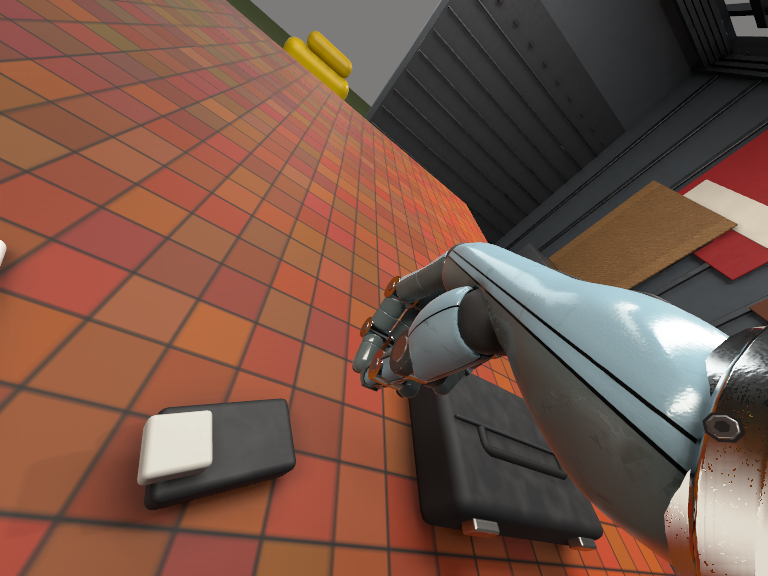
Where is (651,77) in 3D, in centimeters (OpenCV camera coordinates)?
(373.3, -293.8, 412.5)

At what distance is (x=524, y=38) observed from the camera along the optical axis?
379.0 centimetres

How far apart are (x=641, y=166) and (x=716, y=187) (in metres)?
1.063

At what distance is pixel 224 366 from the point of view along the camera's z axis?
0.373 m

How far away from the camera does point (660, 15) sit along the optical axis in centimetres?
370.2

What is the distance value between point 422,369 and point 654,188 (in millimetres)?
5065

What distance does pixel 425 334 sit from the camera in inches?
4.66

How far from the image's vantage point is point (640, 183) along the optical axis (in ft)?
13.120

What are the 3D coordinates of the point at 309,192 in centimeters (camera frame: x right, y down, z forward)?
(-20.5, -26.2, 81.2)

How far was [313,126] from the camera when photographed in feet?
3.909

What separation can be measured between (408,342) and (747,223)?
177.78 inches

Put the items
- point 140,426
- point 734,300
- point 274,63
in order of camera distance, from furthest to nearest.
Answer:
point 734,300 → point 274,63 → point 140,426

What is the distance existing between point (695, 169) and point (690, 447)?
5215 mm

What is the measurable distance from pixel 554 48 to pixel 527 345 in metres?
5.399

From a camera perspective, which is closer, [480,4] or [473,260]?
[473,260]

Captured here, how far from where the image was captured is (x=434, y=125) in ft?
14.463

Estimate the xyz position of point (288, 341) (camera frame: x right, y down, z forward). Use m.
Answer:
(-0.148, 0.083, 0.458)

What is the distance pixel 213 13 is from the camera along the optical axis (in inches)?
51.08

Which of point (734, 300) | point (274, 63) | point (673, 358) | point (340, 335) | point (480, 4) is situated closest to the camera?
point (673, 358)

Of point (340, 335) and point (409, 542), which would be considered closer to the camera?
point (409, 542)

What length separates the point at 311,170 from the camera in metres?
0.912

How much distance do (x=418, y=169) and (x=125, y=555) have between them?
2.137m

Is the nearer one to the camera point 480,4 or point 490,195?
point 480,4
